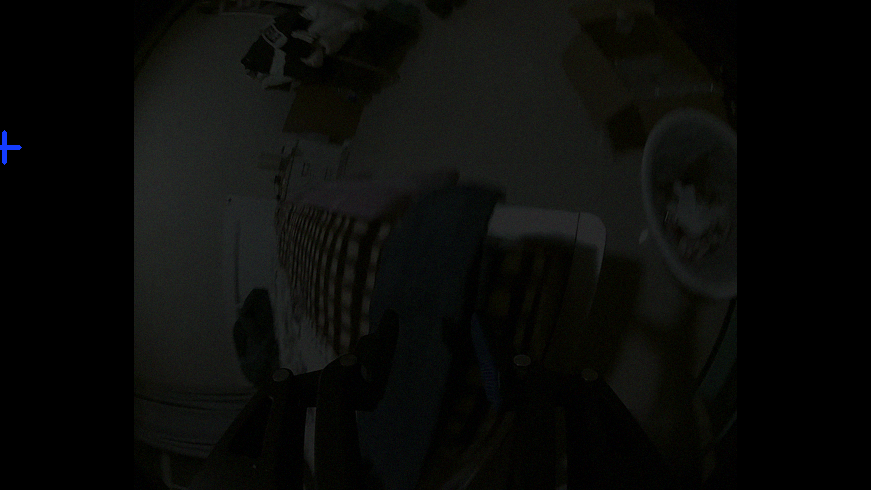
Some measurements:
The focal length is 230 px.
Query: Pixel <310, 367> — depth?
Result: 372 millimetres
